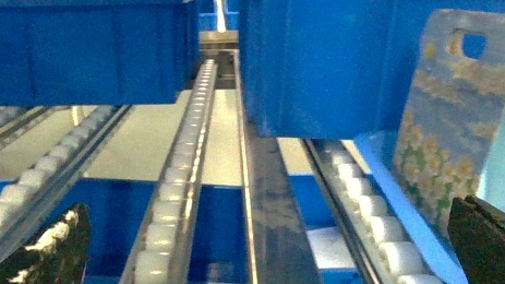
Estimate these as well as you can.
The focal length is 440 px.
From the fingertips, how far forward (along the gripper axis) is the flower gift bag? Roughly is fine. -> Around 17 centimetres forward.
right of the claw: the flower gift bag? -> yes
